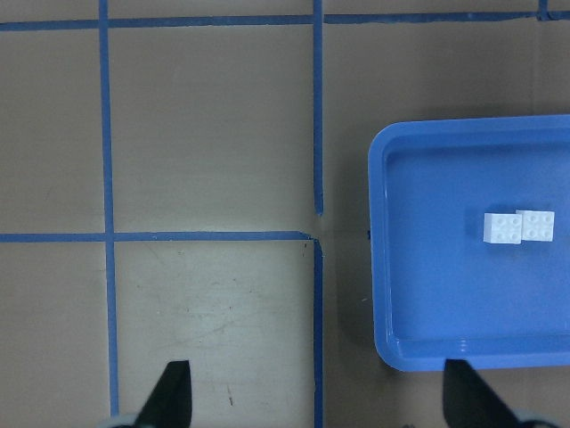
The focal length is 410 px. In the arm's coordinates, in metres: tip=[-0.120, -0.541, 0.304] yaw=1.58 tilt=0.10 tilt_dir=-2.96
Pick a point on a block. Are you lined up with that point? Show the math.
Block: at (503, 227)
Spot straight below the gripper: (305, 261)
Offset right in the image ≈ 0.213 m
Offset up in the image ≈ 0.037 m
Image right, in the arm's axes = (cos(yaw), sin(yaw)) = (cos(1.58), sin(1.58)) = (-0.009, 1.000)
Image up, in the arm's axes = (-sin(yaw), cos(yaw)) = (-1.000, -0.009)
Move = offset right × image right + offset up × image up = 0.213 × (-0.009, 1.000) + 0.037 × (-1.000, -0.009) = (-0.039, 0.213) m
Target = tip + move = (-0.120, -0.541) + (-0.039, 0.213) = (-0.159, -0.328) m
Length of the move = √((-0.039)² + 0.213²) = 0.217 m
Lined up (within 0.02 m)? 0.217 ≥ 0.02, so no
